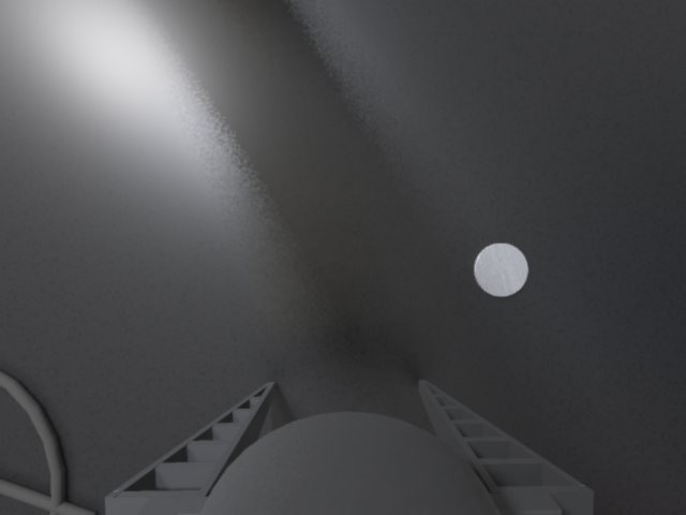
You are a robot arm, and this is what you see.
distance camera the coin
Tell me briefly.
The camera is separated from the coin by 6.2 in.
How far do I shift left or right to line up with the coin? Tell me briefly.
Laterally, the coin lies away from the gripper tips by 2.8 in right.
What planar nudge makes the fingers point straight at pixel (x=418, y=168)? Tell me briefly.
To face pixel (x=418, y=168) head-on, the hand should translate 1.3 in right and 4.0 in up.
distance camera pixel (x=38, y=186)
Tell me briefly.
The range from the camera to pixel (x=38, y=186) is 6.1 in.
How far apart are the fingertips and pixel (x=330, y=280)? Tell me briefly.
From the end effector fingertips to pixel (x=330, y=280) it is 2.0 in.
To aim at pixel (x=38, y=186), where should the TCP go, across and up or down? Tell me briefly.
Getting the TCP in line with pixel (x=38, y=186) takes 5.6 in left and 3.6 in up.
